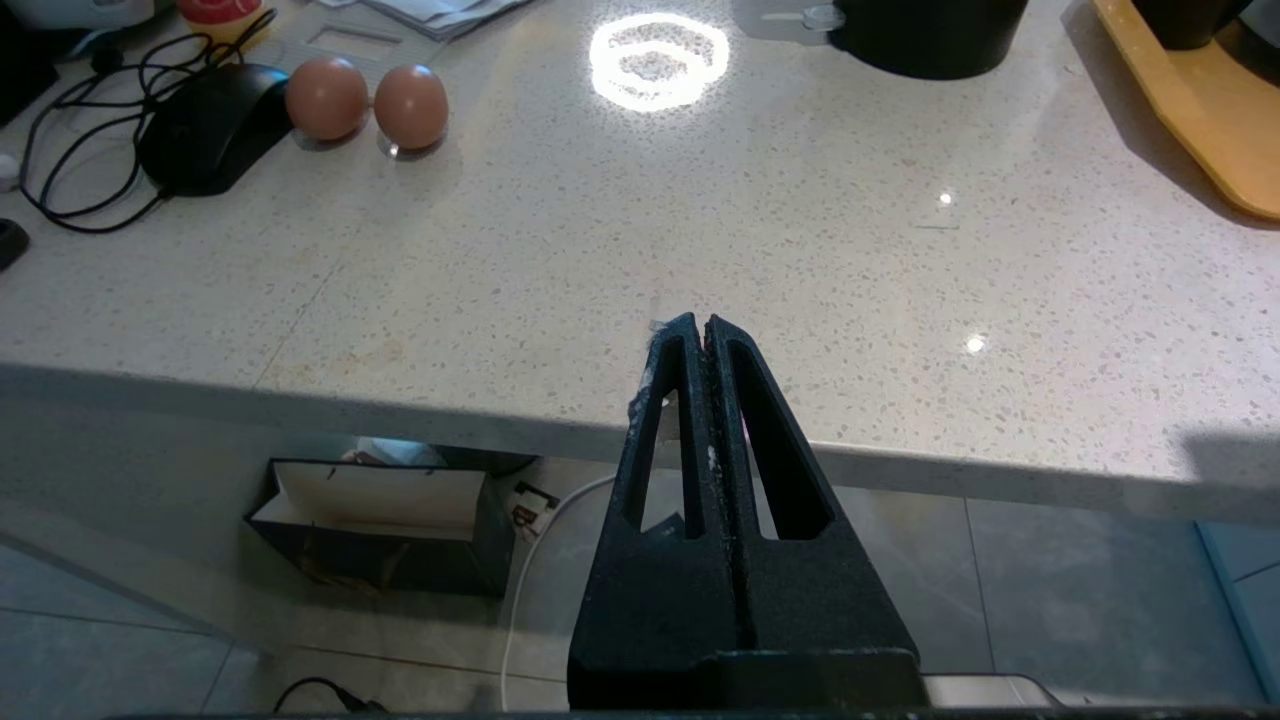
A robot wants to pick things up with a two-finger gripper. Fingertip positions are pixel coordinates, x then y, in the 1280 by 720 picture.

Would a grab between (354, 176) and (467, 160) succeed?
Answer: No

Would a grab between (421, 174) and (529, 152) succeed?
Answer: No

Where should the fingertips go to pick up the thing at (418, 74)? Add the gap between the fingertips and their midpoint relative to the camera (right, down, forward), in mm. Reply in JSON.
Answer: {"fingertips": [[365, 137], [469, 115]], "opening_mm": 66, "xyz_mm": [-144, -155, 415]}

